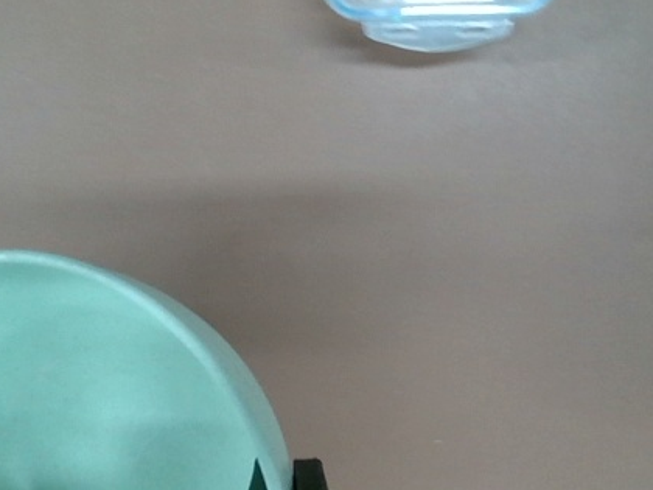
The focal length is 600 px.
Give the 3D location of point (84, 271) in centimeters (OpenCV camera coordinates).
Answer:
(-6.4, 0.7, 15.9)

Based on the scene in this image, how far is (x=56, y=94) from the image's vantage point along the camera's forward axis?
1.451 feet

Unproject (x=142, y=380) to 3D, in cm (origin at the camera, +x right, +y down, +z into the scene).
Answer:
(-5.4, 4.0, 17.7)

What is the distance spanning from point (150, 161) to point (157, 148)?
0.036ft

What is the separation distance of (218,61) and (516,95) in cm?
20.7

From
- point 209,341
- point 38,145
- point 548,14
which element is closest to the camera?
point 209,341

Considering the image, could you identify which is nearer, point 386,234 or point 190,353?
point 190,353

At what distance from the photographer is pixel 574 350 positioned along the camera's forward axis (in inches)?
17.16

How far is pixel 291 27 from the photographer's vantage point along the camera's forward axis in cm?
41.6

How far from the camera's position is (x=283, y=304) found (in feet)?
1.487

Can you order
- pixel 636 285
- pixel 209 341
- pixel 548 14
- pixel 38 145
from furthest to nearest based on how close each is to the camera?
pixel 38 145 → pixel 636 285 → pixel 548 14 → pixel 209 341

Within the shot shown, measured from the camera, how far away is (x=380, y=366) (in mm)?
454

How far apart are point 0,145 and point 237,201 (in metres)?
0.184

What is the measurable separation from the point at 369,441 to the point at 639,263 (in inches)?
9.40

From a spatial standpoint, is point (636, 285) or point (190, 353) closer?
point (190, 353)

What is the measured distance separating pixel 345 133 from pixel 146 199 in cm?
15.6

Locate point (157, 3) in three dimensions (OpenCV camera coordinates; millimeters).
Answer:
(-117, -166, 422)

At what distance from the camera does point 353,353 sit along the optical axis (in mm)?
454

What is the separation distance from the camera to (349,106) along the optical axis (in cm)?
42.2

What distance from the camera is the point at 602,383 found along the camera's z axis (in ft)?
1.438

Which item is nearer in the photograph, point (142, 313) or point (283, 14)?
point (142, 313)

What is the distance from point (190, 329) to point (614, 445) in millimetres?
408

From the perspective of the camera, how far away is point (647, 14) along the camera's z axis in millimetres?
390
